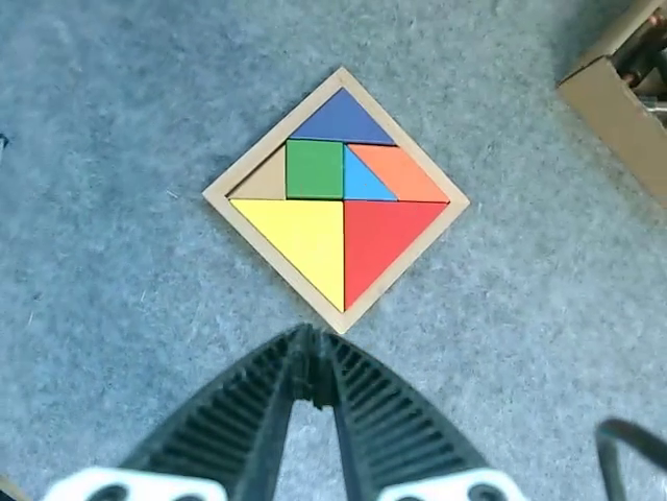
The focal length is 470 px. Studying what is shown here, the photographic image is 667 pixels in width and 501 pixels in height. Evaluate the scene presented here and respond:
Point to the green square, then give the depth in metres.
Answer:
(315, 168), 0.291 metres

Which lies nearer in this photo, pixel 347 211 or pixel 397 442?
pixel 397 442

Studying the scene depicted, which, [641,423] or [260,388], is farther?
[641,423]

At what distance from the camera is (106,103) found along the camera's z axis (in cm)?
27.9

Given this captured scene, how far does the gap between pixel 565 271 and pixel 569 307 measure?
0.03 metres

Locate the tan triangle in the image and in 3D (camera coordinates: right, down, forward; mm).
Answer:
[263,185], at (-51, -40, 290)

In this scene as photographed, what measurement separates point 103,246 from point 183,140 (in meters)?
0.08

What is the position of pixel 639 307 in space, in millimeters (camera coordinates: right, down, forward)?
(211, 40, 339)

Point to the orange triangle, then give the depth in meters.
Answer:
(404, 176), 0.301 meters

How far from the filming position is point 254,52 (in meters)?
0.30

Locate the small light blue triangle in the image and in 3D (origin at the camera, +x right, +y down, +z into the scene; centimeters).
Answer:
[361, 183], at (0.9, -4.3, 29.5)

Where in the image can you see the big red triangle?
(388, 241)

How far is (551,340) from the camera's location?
12.78 inches

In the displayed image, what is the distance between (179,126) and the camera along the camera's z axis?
286mm

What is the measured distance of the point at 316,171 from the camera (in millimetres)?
291

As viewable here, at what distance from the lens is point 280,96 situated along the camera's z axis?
0.30 m

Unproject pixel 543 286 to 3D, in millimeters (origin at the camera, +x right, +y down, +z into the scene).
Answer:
(136, 25, 326)

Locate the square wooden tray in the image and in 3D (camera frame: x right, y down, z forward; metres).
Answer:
(273, 133), at (-0.044, -0.072, 0.289)

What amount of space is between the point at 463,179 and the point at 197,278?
185 millimetres

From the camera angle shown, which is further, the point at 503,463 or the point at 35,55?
the point at 503,463

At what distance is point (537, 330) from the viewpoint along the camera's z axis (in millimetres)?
323

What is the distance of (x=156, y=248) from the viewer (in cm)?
28.0

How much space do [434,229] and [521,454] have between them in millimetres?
162
